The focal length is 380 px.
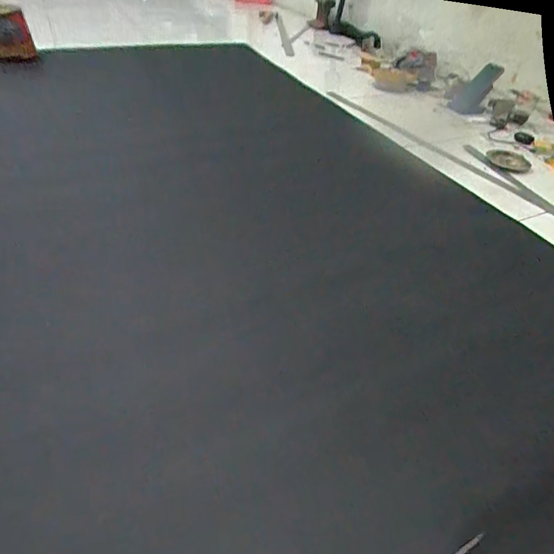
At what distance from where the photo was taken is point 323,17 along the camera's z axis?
2.072m

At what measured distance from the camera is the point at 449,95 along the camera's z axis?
144.8 cm

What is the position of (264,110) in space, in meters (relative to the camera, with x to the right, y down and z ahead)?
(-0.034, -0.438, 0.991)

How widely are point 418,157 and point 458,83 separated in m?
0.672

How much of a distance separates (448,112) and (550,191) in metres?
0.481

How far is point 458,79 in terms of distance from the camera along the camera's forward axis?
1.431 meters

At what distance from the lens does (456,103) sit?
1.289 meters

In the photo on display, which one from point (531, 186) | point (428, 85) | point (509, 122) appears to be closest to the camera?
point (531, 186)

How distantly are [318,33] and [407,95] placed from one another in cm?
77.2

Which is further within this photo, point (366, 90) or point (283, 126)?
point (366, 90)

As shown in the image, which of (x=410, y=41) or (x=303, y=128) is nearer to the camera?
(x=303, y=128)

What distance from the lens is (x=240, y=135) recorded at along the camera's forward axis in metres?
1.120

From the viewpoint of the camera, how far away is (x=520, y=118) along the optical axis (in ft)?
4.020

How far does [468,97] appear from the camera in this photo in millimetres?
1255

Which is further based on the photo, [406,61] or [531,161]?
[406,61]

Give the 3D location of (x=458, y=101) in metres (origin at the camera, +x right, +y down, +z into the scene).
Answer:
(0.618, -0.598, 1.286)

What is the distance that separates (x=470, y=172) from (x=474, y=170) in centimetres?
2.3

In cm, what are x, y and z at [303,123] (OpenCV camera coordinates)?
(7.2, -41.5, 102.3)

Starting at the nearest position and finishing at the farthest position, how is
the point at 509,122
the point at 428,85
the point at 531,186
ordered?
the point at 531,186
the point at 509,122
the point at 428,85

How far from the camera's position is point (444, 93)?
57.28 inches

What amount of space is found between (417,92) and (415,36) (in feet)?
0.836

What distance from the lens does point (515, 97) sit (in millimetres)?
1194

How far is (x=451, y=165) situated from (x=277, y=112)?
0.488m
